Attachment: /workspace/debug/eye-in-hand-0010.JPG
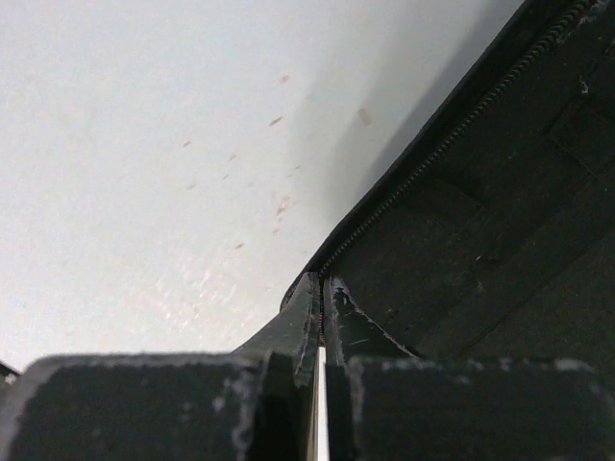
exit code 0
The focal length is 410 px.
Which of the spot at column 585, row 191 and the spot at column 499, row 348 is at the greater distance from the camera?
spot at column 499, row 348
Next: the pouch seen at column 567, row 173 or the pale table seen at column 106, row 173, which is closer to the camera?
pouch
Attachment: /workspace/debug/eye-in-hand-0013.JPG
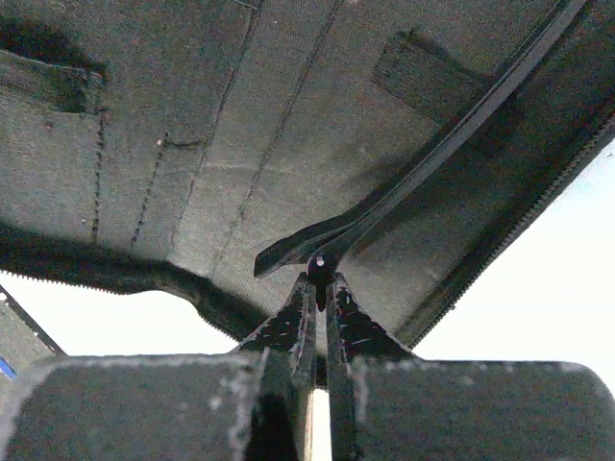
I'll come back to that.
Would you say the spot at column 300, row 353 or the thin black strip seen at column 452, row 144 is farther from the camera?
thin black strip seen at column 452, row 144
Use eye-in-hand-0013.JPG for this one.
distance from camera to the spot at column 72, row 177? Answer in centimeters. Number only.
15.6
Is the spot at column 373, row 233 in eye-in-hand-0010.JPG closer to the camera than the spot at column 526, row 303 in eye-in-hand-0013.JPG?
No.
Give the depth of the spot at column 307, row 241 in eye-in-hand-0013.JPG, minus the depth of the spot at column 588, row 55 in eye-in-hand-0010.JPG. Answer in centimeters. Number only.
-2.2
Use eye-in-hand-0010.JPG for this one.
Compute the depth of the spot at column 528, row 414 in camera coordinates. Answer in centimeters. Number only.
3.1
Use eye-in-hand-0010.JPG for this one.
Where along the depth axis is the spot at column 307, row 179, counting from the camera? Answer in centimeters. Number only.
18.5
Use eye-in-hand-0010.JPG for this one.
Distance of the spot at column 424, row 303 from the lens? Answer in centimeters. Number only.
19.1
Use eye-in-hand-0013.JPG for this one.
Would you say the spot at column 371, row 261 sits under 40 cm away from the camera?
Yes.
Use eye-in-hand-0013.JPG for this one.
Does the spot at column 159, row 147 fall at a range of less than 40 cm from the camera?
Yes.
